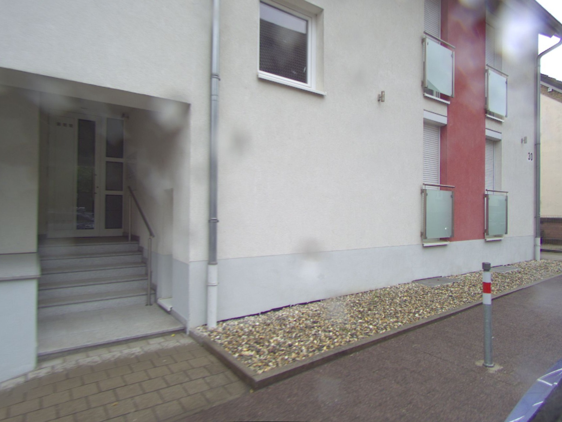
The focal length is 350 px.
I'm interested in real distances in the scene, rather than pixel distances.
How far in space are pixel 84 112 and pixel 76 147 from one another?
27.5 inches

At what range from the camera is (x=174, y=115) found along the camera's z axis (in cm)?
464

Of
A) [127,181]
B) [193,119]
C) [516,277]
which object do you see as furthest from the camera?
[516,277]

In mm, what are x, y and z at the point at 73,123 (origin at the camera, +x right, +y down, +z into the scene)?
(-4013, -1628, 6574)

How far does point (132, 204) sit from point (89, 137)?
6.17ft

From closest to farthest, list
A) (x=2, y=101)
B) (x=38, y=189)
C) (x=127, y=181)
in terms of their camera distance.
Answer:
(x=2, y=101) < (x=38, y=189) < (x=127, y=181)

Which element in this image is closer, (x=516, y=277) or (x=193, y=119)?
(x=193, y=119)

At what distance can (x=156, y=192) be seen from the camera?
17.3 ft

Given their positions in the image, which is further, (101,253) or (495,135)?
(495,135)

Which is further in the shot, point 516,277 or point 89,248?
point 516,277

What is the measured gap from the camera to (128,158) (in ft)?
23.1

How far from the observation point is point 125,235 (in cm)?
696

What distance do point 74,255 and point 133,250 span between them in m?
0.89

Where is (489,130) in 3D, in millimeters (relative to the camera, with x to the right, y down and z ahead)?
(4938, -1846, 8457)

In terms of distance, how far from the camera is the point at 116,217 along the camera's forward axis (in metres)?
7.07

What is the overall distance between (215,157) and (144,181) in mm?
2315

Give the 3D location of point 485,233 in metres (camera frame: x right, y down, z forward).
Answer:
(4.77, 0.50, 8.34)

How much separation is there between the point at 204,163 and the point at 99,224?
385 cm

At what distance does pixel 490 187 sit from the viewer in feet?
27.3

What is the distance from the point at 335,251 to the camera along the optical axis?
18.2 ft

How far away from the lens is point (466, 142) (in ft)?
25.8

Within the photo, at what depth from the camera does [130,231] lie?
264 inches

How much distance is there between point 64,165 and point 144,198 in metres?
2.04
